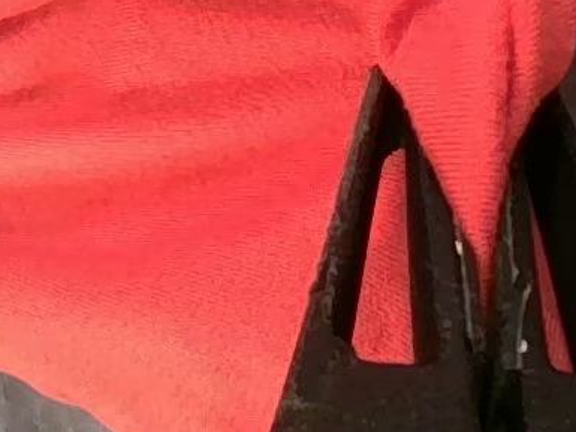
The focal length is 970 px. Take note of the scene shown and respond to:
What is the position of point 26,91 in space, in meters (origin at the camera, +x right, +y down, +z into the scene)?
(-0.039, -0.019, 0.147)

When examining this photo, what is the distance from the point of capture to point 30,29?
13.7cm

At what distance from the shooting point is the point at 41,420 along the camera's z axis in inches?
7.50

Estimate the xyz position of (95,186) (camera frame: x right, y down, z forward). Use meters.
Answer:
(-0.028, -0.005, 0.146)

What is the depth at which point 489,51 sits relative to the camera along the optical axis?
9.7 cm

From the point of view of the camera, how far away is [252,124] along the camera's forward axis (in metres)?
0.128

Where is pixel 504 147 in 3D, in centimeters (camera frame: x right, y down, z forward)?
(2.3, -0.7, 9.9)

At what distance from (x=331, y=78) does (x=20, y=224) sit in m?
0.061

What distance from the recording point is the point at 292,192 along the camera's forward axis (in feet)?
0.433

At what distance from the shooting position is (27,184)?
15.2 centimetres

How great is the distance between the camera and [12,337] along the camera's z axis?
0.154 m

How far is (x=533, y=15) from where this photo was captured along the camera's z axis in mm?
93

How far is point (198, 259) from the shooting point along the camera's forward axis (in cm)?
13.8
